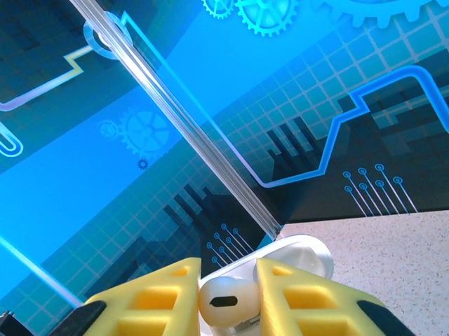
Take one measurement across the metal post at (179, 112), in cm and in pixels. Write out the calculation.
Physical size: about 5.3 cm
Edges: (170, 120), (184, 109)
Size in pixels = sqrt((184 - 170)^2 + (120 - 109)^2) = 18 px
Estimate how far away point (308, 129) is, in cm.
60.4
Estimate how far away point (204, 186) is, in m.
0.824
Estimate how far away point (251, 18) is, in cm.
52.0
